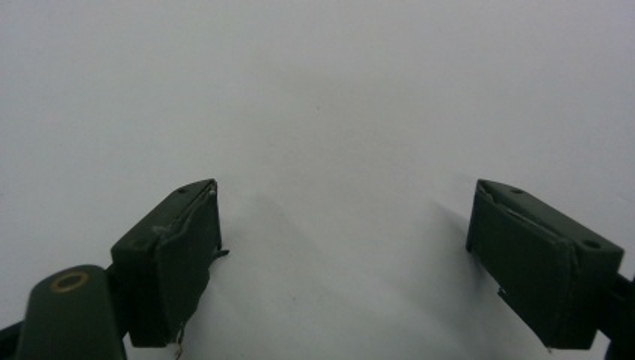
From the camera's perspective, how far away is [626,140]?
0.411 feet

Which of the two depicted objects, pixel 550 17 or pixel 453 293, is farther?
pixel 550 17

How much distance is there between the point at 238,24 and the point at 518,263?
151 mm

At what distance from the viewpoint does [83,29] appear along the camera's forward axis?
0.155 m

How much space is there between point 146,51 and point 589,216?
0.189 meters

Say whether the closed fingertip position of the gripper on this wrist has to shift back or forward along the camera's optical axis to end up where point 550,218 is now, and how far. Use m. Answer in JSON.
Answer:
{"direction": "back", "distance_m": 0.045}

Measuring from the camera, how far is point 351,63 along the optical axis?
0.144 meters

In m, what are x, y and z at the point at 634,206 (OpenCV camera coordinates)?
(0.110, 0.009, 0.112)

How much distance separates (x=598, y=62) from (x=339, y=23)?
4.65 inches

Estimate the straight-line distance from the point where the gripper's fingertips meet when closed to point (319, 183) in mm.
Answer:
10

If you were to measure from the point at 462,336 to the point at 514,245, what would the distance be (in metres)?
0.039

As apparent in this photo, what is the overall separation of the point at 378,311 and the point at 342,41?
0.117 meters

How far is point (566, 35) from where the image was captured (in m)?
0.153

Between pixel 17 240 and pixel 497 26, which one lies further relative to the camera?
pixel 497 26

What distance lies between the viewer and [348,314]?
9.7 cm

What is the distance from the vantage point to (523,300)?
0.070 metres

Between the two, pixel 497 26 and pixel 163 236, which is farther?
pixel 497 26

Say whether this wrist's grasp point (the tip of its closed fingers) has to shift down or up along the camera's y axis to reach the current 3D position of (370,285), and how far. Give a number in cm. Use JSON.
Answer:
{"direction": "down", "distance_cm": 2.6}

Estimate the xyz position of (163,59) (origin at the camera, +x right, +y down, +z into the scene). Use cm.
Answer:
(-6.9, -5.4, 14.6)

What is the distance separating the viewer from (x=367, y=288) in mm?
100

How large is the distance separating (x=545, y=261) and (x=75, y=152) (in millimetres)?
151

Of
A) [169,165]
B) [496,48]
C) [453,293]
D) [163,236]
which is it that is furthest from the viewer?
[496,48]

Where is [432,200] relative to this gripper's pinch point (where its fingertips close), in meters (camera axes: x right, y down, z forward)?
(0.031, 0.001, 0.001)

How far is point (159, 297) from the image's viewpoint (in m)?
0.061

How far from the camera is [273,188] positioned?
11.6cm

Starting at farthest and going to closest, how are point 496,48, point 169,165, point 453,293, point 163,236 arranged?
point 496,48 > point 169,165 > point 453,293 > point 163,236

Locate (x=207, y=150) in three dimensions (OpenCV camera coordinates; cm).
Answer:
(-4.1, -1.1, 12.3)
